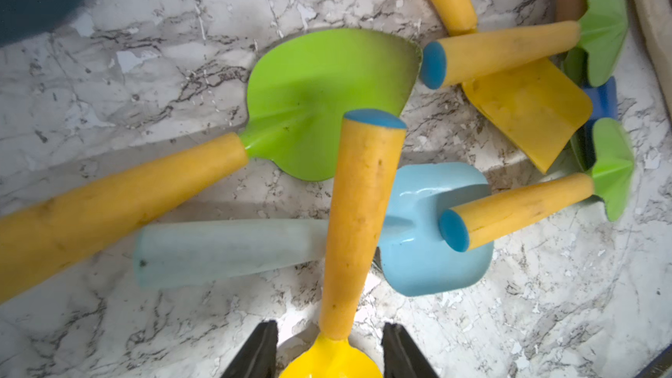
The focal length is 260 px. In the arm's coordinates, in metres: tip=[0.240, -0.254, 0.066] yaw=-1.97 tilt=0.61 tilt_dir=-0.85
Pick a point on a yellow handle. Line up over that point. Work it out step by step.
Yellow handle: at (38, 252)
Where the gripper would land: (301, 291)
Error right in the picture ≈ -0.099 m
Error up in the picture ≈ 0.030 m
Picture right, in the arm's axes = (cos(yaw), sin(yaw)) = (cos(-1.97), sin(-1.97)) = (-0.389, -0.921)
Picture up, in the arm's axes = (-sin(yaw), cos(yaw)) = (0.921, -0.389)
Move = error right · picture right + error up · picture up = -0.099 · (-0.389, -0.921) + 0.030 · (0.921, -0.389) = (0.066, 0.080) m
New position = tip + move = (0.240, -0.254) + (0.066, 0.080) = (0.306, -0.174) m
Length of the move = √(0.066² + 0.080²) = 0.104 m
Lined up to begin with (within 0.02 m)? 0.104 ≥ 0.02, so no
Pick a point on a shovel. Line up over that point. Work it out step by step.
Shovel: at (331, 72)
Where the gripper would land: (301, 291)
Error right in the picture ≈ 0.015 m
Error up in the picture ≈ 0.115 m
Picture right, in the arm's axes = (cos(yaw), sin(yaw)) = (cos(-1.97), sin(-1.97)) = (-0.389, -0.921)
Picture up, in the arm's axes = (-sin(yaw), cos(yaw)) = (0.921, -0.389)
Move = error right · picture right + error up · picture up = 0.015 · (-0.389, -0.921) + 0.115 · (0.921, -0.389) = (0.100, -0.059) m
New position = tip + move = (0.240, -0.254) + (0.100, -0.059) = (0.340, -0.313) m
Length of the move = √(0.100² + (-0.059)²) = 0.116 m
Lined up to begin with (within 0.02 m)? 0.116 ≥ 0.02, so no
